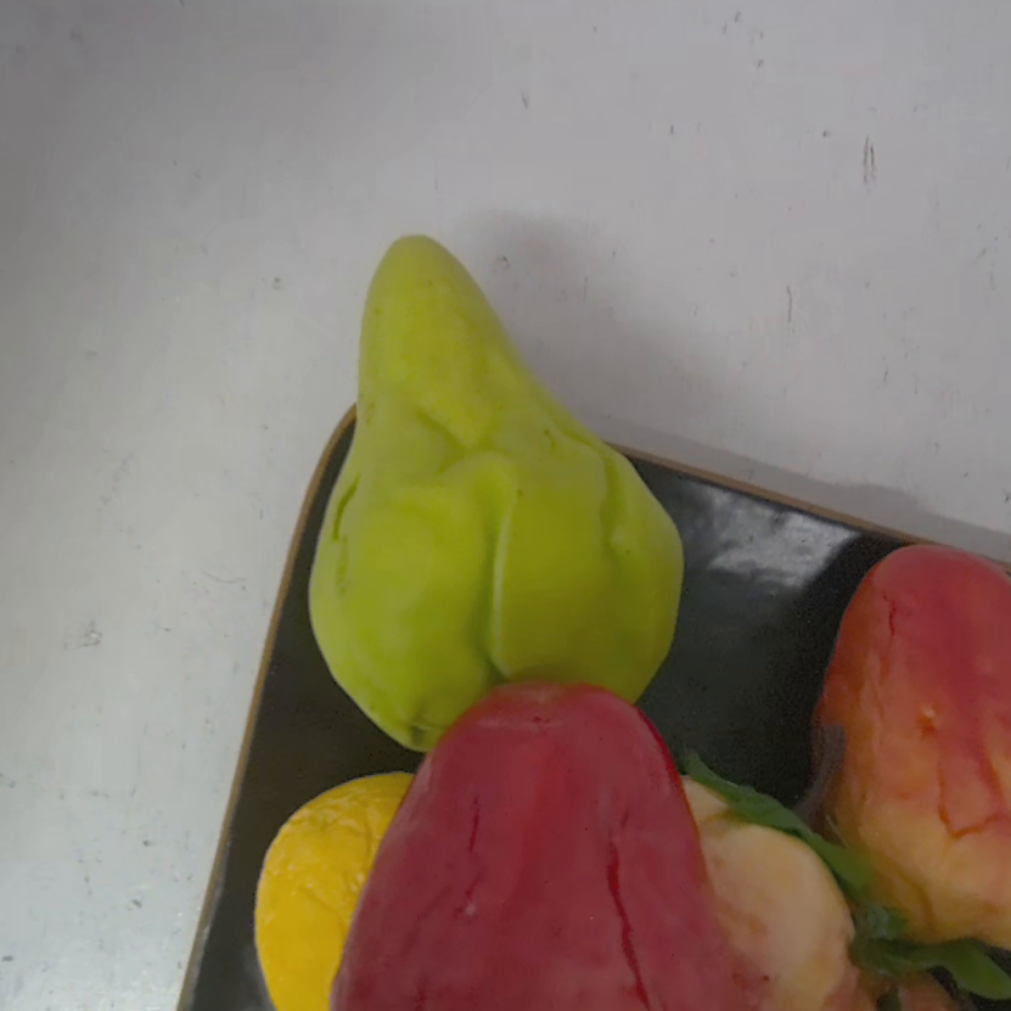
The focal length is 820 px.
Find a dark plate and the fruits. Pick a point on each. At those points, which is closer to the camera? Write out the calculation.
Dark plate: at (753, 596), depth ~ 18.3 cm
Fruits: at (969, 759), depth ~ 14.5 cm
Comparison: 14.5 < 18.3
Closer: fruits
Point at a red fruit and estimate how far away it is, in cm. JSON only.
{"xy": [532, 988], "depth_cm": 8.7}
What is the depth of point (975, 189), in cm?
20.5
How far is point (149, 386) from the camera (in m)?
0.198
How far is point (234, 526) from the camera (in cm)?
19.6
